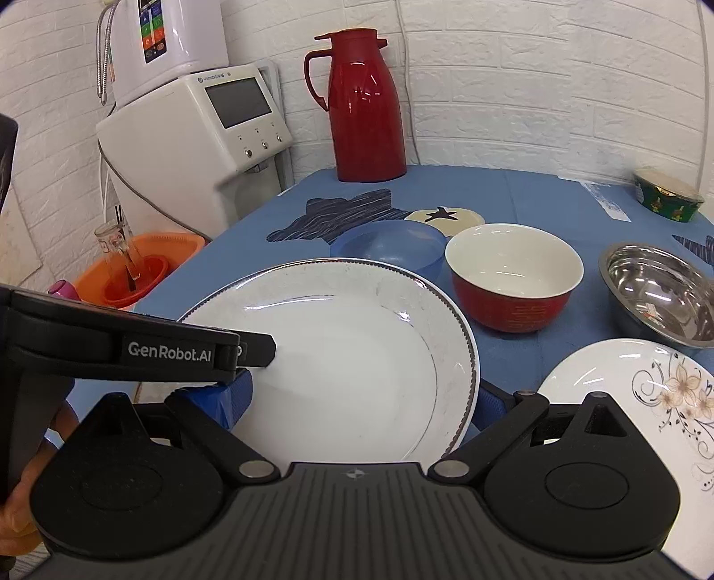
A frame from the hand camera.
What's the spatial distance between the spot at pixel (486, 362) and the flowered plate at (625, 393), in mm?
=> 107 mm
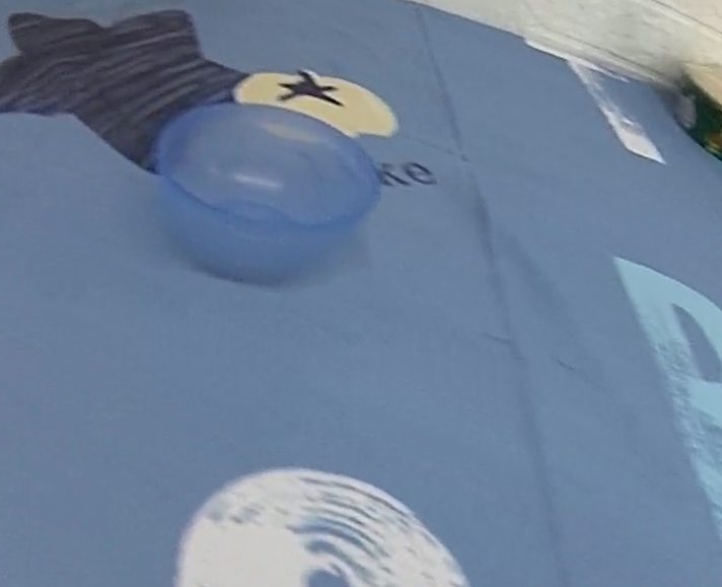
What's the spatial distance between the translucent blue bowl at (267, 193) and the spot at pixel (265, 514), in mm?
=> 188 mm
